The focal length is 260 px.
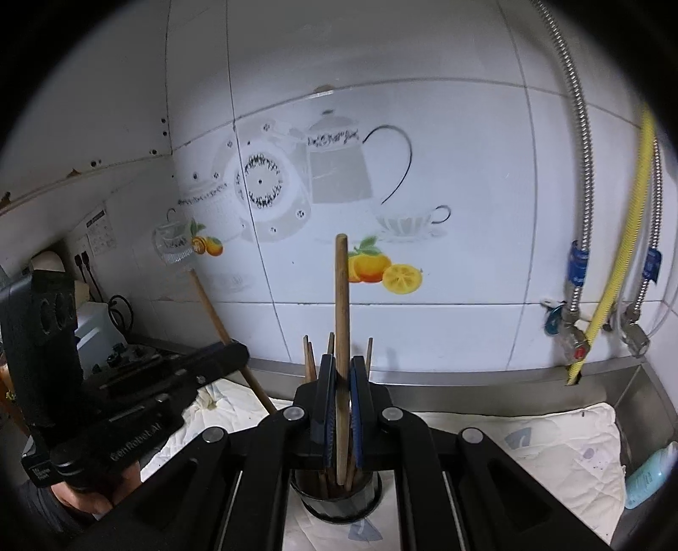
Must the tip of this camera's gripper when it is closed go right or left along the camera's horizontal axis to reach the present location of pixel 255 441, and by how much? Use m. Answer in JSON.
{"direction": "left", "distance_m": 0.026}

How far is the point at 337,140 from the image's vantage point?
234mm

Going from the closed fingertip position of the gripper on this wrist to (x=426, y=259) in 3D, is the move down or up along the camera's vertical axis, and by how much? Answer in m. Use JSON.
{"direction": "up", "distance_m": 0.072}

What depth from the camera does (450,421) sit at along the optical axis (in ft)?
1.064

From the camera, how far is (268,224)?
11.79 inches

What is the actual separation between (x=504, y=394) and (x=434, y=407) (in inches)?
4.19

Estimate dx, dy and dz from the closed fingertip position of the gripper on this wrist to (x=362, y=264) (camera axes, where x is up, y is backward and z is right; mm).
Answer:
(68, -164, 24)

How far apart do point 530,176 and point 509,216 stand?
2.01 inches

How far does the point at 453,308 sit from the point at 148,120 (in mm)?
486

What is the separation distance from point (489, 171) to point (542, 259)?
0.384ft

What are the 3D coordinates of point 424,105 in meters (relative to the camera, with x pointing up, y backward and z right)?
(0.181, -0.195, 0.081)

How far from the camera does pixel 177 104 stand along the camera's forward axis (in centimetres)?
24.1

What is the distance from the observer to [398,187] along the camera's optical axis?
242mm

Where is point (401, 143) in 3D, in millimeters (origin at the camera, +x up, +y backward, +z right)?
(146, -220, 60)

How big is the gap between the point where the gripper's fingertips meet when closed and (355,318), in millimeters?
201

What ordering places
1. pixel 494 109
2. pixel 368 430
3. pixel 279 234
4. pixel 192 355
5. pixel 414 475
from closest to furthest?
1. pixel 414 475
2. pixel 368 430
3. pixel 192 355
4. pixel 494 109
5. pixel 279 234

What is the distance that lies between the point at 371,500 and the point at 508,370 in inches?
10.14

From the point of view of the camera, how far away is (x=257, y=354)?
417 millimetres

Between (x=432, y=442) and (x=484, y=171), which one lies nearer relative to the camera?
(x=432, y=442)

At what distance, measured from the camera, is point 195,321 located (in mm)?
428

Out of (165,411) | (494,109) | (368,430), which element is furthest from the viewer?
(494,109)

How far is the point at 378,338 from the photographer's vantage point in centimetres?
33.4

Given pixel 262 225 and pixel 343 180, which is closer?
pixel 343 180

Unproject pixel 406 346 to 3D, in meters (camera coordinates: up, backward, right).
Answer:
(-0.071, -0.329, 0.087)

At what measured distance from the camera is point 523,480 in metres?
0.042

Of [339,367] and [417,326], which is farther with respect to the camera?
[417,326]

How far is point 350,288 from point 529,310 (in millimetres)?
228
